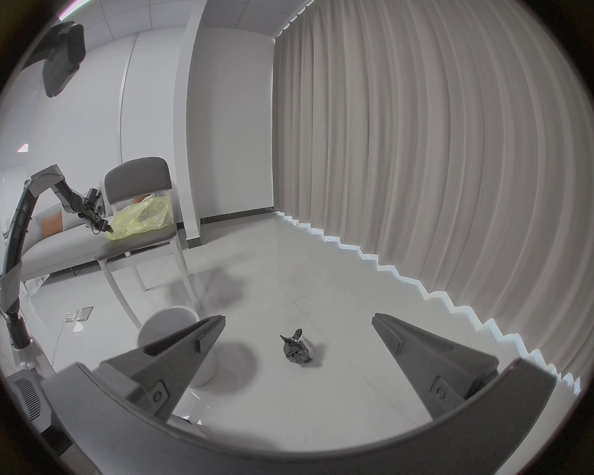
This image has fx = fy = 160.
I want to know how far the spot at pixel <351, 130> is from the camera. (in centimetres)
about 103.8 centimetres

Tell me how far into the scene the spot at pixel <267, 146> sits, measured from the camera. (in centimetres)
about 212.0 centimetres

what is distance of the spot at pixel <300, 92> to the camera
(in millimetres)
about 1358 millimetres

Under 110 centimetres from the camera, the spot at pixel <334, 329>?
yes

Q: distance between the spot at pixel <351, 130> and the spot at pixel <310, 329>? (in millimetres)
about 1321 millimetres

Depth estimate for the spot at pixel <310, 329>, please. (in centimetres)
about 66.0 centimetres

